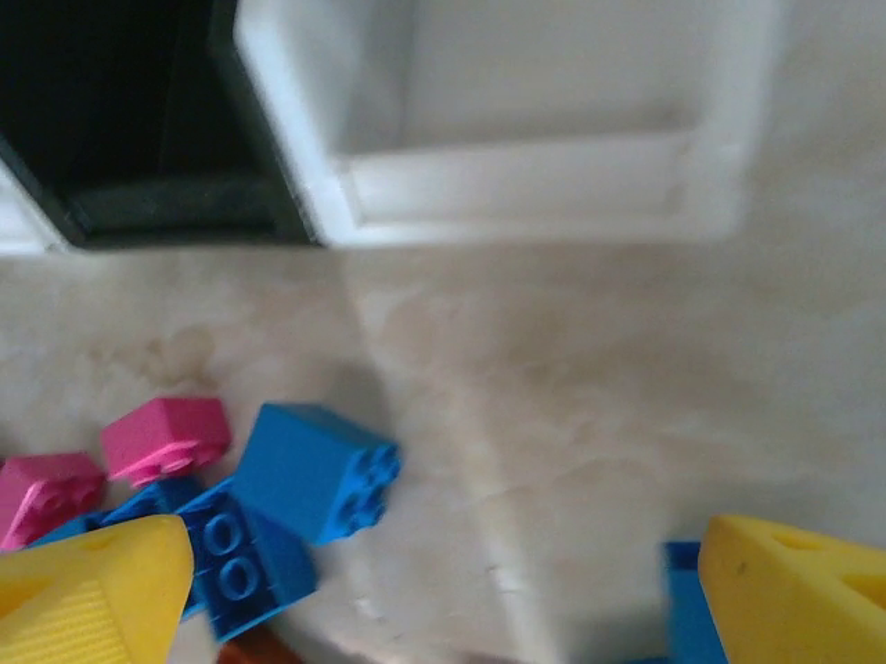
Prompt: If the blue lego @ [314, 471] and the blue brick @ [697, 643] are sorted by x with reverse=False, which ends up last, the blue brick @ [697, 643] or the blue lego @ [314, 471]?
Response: The blue brick.

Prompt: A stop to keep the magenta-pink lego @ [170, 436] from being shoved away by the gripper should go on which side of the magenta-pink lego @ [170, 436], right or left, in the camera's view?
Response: Left.

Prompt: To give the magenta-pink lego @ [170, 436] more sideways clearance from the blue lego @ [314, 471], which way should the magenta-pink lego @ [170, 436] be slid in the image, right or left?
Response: Left.

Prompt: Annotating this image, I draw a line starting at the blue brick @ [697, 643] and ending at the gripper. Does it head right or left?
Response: Left.

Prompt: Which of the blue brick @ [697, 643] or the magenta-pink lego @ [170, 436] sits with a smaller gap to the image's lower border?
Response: The blue brick.

